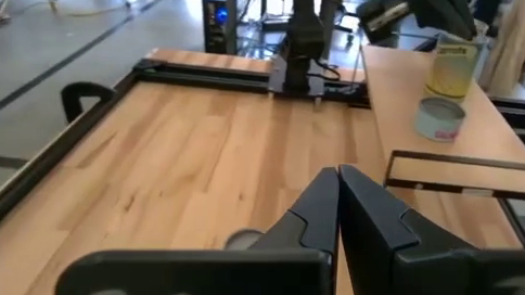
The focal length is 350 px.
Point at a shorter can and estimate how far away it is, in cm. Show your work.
Position in the image: (442, 114)
Edge pixels: (416, 112), (459, 126)
Size in pixels = √((459 - 416)² + (126 - 112)²) = 45 px
True size ≈ 5.6 cm
Depth = focal length · true size / size in pixels = 350 · 5.6 / 45 = 43.6 cm
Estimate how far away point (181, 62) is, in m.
0.892
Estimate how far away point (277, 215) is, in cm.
51.8
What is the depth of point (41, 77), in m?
2.376
